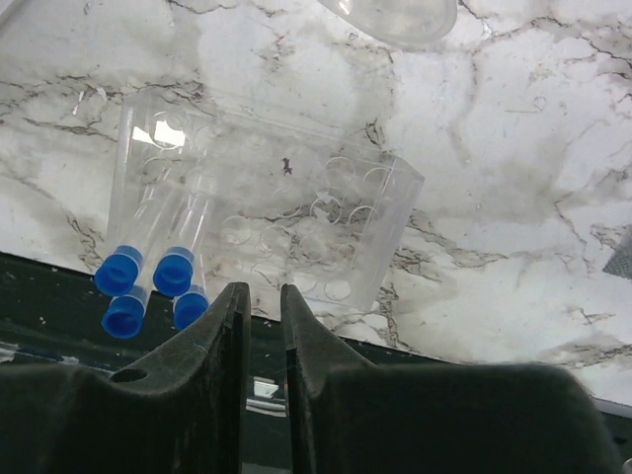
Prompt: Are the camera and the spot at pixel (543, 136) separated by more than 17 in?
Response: Nope.

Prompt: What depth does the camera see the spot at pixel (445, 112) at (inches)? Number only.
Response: 8.7

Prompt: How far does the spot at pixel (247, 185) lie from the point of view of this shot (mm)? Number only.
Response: 220

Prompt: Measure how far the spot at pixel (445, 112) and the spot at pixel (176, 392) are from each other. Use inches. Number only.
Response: 8.0

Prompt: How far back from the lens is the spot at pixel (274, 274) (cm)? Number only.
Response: 24.5

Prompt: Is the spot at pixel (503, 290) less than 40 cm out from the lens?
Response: Yep.

